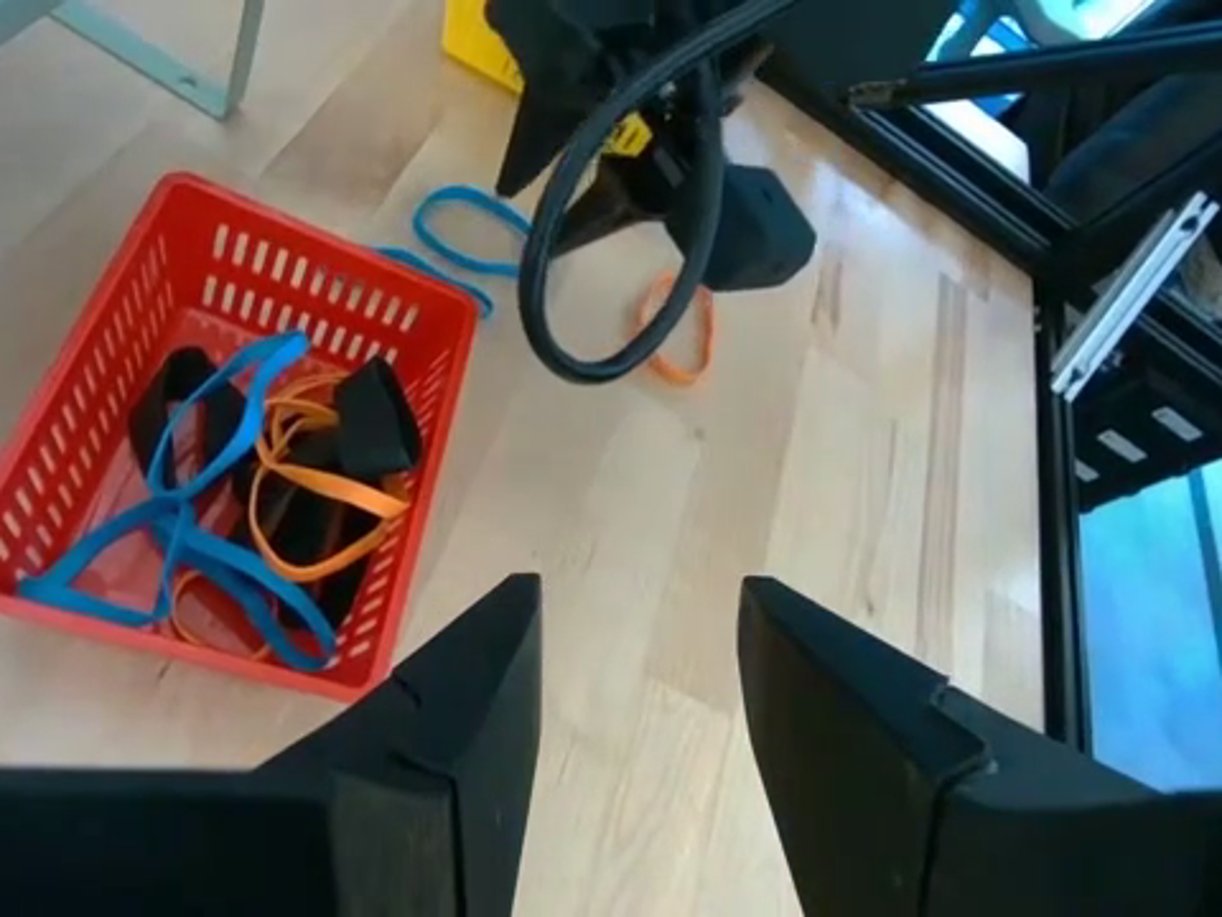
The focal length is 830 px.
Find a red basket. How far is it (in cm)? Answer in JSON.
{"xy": [225, 276], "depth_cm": 30.2}
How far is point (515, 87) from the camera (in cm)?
44.6
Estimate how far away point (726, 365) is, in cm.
43.7
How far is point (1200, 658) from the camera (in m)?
2.061
